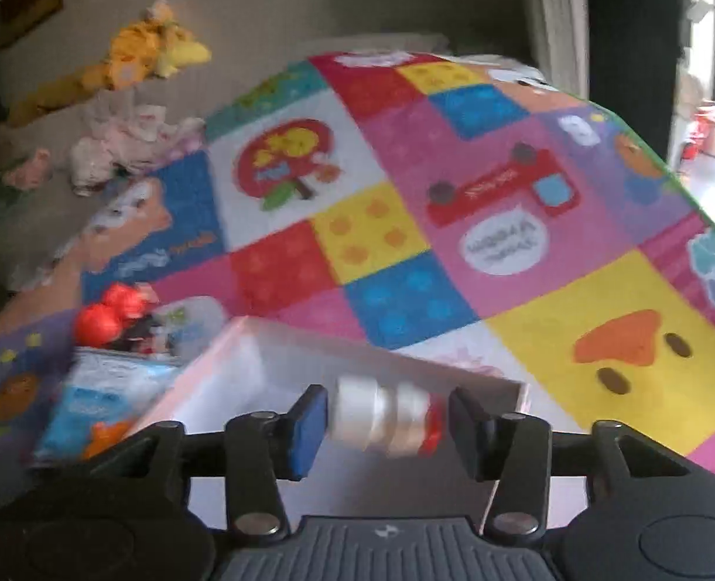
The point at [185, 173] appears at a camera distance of 21.1 inches.
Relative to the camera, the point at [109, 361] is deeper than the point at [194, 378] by 2.2 inches.
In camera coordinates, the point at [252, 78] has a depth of 45.7 inches.
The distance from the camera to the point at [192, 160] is 21.6 inches.
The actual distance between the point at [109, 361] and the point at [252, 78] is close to 43.1 inches.
